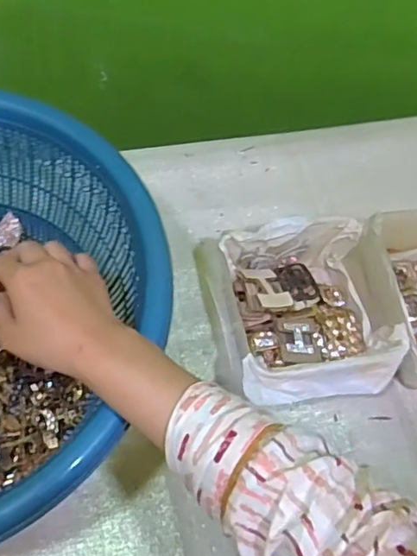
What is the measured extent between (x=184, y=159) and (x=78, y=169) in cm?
24.9

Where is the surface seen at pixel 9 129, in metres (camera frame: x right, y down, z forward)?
(-0.187, -0.140, 0.517)

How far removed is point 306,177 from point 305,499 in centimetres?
52.5

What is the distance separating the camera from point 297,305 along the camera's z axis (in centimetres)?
61.8

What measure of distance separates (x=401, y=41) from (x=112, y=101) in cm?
64.6

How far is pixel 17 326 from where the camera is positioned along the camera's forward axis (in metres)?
0.376

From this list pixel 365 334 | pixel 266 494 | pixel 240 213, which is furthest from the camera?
pixel 240 213

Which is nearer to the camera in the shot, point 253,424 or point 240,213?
point 253,424

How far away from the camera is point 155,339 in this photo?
0.409 m

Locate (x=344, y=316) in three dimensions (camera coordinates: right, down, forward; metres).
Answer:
(0.148, 0.042, 0.632)

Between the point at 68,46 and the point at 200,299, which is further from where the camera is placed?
the point at 68,46

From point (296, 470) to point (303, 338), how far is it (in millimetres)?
292

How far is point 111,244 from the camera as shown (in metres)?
0.526

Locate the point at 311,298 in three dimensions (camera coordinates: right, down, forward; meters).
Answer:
(0.110, 0.021, 0.616)

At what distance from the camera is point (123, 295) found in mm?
508

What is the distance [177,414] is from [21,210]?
13.45 inches

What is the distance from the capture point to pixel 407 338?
0.564 meters

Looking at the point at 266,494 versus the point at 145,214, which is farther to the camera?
the point at 145,214

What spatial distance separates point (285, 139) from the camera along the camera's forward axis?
81.1 centimetres

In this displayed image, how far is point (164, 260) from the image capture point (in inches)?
17.52

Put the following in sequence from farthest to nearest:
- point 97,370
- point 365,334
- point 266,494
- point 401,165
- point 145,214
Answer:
point 401,165, point 365,334, point 145,214, point 97,370, point 266,494

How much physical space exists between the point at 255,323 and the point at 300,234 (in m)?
0.110

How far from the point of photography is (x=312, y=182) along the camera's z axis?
29.67 inches
